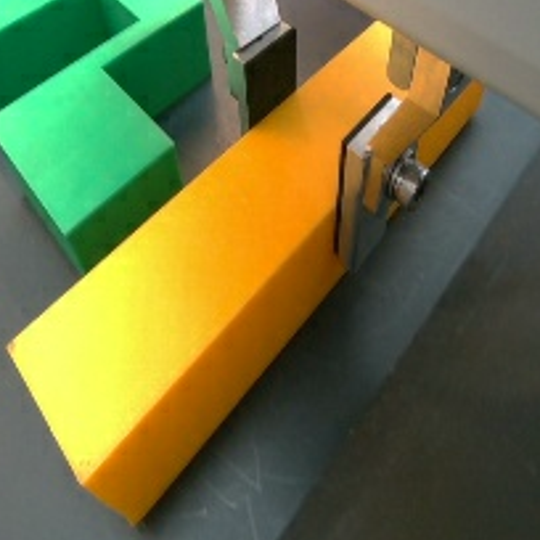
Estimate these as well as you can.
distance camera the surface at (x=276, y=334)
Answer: 0.128 m
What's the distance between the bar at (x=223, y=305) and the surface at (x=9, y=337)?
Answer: 0.098 m
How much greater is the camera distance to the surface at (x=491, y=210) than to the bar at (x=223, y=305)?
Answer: 0.066 m
